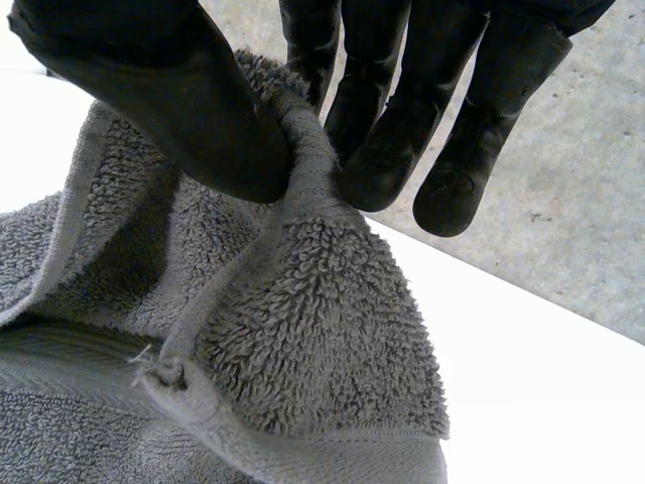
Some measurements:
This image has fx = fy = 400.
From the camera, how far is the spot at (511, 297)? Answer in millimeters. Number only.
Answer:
566
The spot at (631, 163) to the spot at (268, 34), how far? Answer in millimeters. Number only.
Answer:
555
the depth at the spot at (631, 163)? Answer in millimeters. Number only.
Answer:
505
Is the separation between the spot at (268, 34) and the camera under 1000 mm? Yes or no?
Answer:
yes
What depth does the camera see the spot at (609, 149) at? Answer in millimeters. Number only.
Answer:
510
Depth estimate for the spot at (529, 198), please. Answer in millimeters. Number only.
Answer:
559
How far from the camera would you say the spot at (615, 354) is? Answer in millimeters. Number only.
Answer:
519
